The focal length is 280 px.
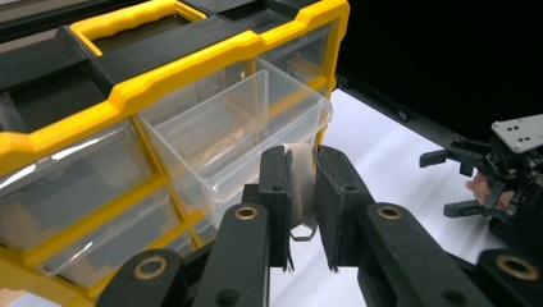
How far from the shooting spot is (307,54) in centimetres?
32.8

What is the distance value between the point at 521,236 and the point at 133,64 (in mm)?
533

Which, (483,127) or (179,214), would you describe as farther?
(483,127)

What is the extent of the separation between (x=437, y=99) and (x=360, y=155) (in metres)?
0.97

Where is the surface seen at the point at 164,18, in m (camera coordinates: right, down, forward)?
(-0.118, -0.149, 0.304)

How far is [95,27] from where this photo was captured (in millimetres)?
270

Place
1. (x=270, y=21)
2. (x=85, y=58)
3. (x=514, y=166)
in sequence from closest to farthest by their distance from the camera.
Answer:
(x=85, y=58)
(x=270, y=21)
(x=514, y=166)

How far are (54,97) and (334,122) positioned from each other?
0.53 m

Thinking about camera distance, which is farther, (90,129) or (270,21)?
(270,21)

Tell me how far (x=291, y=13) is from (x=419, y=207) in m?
0.39

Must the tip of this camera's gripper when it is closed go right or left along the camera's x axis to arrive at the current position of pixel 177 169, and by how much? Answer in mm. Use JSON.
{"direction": "left", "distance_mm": 80}

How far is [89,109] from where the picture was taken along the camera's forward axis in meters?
0.19

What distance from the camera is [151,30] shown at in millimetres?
288

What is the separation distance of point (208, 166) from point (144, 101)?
0.283 ft

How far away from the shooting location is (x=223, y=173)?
0.17 metres

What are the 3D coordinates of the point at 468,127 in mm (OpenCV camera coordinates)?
(892, -121, 1253)

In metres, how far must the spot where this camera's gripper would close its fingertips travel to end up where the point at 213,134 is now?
0.15

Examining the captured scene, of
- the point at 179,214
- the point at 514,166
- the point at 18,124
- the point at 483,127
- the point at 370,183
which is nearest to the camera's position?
the point at 18,124

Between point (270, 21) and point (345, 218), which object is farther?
point (270, 21)

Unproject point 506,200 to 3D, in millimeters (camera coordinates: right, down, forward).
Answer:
(306, 61, 360)

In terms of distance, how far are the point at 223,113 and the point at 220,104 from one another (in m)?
0.01

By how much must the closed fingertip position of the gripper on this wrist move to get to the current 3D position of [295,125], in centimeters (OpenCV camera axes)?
(0.7, -2.7, 8.7)

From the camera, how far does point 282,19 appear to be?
0.948 ft

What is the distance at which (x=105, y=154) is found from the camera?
0.21 metres

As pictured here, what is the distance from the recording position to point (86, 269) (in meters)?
0.27

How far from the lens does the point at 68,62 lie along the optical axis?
0.22 meters

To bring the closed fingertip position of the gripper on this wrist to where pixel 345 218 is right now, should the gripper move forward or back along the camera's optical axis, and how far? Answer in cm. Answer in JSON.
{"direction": "back", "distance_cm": 3.7}
